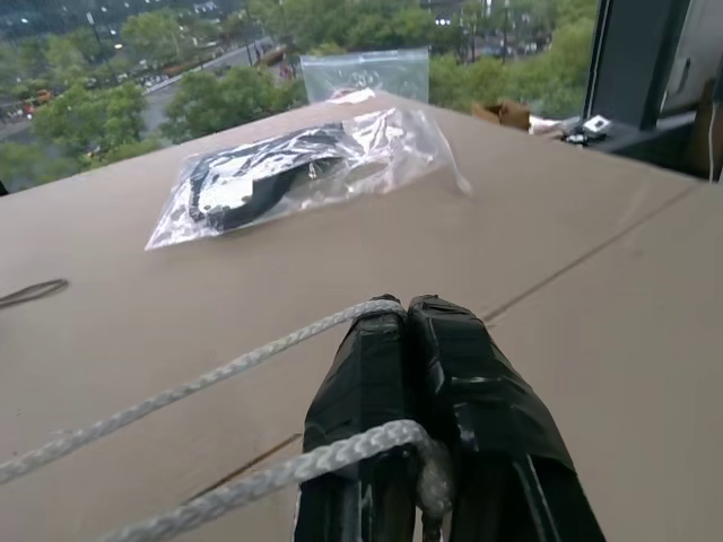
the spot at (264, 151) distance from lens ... 355 mm
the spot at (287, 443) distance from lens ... 163 mm
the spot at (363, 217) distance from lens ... 297 mm
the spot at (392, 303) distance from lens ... 87 mm
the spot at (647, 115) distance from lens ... 838 mm
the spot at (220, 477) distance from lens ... 156 mm
